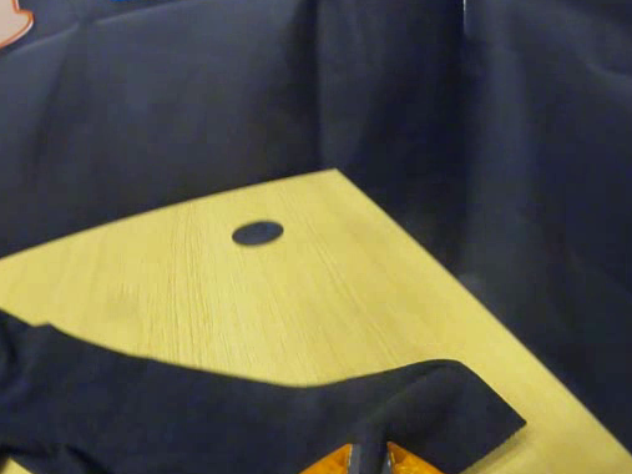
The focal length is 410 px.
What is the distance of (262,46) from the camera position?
1.645 feet

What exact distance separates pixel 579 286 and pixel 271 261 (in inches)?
21.43

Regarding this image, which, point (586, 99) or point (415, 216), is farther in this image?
point (415, 216)

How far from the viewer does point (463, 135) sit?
2.325 ft

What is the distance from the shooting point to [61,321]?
318 mm

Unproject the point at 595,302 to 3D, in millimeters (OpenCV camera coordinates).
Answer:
(470, 104, 573)

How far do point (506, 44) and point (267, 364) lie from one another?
0.675m

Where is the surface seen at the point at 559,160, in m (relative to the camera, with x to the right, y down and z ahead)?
(0.385, -0.160, 0.579)

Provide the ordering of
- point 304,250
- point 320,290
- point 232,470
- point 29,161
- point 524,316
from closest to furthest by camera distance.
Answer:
point 232,470 → point 320,290 → point 304,250 → point 29,161 → point 524,316

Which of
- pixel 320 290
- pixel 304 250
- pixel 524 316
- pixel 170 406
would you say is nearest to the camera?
pixel 170 406

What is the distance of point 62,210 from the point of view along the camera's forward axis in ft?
1.672

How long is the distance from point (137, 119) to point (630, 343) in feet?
2.734

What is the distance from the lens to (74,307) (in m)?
0.336

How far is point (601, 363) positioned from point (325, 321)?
0.605m

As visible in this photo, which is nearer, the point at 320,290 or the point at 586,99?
the point at 320,290

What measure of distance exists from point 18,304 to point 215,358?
0.897ft

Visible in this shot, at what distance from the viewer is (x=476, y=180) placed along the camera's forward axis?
766 millimetres

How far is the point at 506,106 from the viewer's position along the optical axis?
0.640 m

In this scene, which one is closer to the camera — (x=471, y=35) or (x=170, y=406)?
(x=170, y=406)

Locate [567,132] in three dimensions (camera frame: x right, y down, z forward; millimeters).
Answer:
(383, -207, 545)

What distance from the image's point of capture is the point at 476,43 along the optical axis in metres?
0.616

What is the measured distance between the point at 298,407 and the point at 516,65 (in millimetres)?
674

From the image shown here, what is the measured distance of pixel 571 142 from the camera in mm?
546
